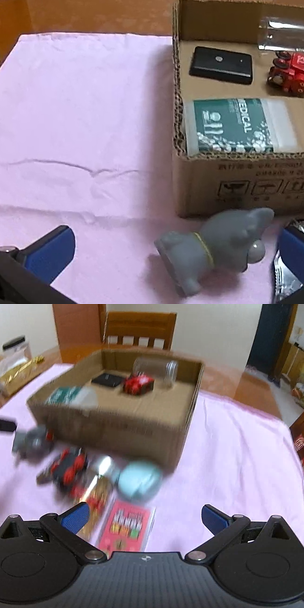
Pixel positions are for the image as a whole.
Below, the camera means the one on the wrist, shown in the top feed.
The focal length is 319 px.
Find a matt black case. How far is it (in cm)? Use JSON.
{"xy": [222, 65], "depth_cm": 33.3}
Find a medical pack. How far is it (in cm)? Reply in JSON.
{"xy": [237, 125], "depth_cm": 23.2}
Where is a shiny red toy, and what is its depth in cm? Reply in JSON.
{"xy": [292, 74], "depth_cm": 30.7}
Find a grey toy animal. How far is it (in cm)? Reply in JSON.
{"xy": [215, 248], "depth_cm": 18.9}
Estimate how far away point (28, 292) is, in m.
0.068
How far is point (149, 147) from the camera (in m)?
0.286
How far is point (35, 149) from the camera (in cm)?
27.8
